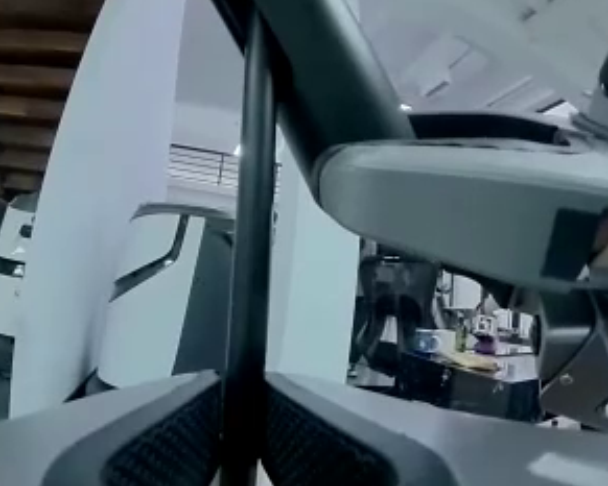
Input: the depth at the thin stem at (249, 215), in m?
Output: 0.1m
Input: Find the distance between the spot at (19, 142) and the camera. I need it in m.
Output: 1.9m
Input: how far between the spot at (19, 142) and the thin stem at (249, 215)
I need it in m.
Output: 3.1m
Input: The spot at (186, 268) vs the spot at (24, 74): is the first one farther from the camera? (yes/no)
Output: no
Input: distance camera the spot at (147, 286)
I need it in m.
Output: 1.2m
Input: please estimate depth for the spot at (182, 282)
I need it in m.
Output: 1.2m
